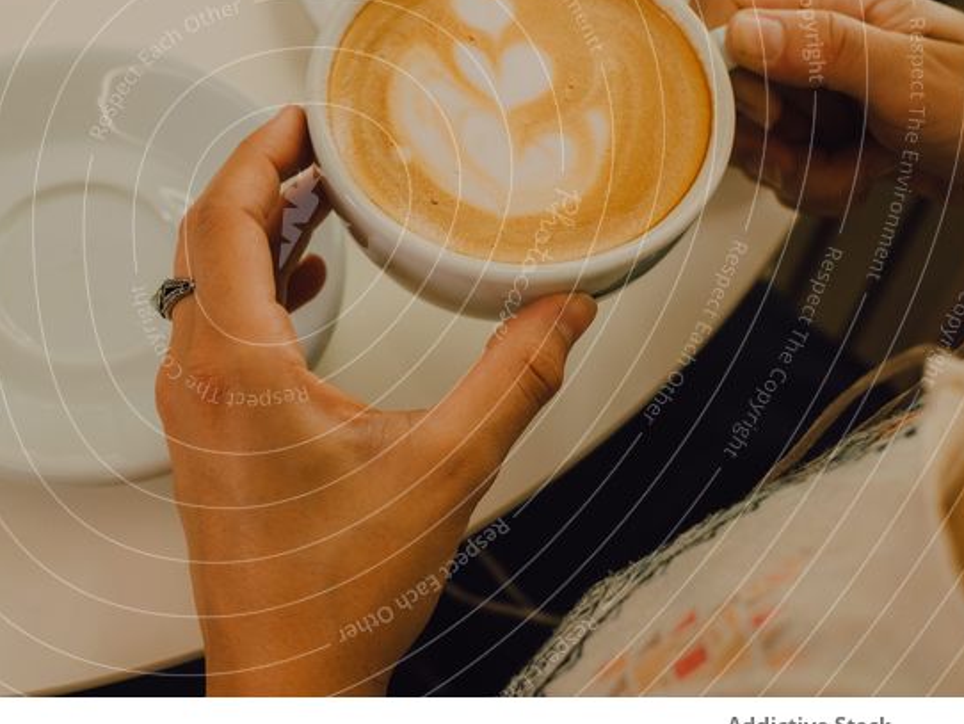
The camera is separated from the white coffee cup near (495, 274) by 442 millimeters.
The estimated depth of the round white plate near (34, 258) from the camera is 505 millimeters.
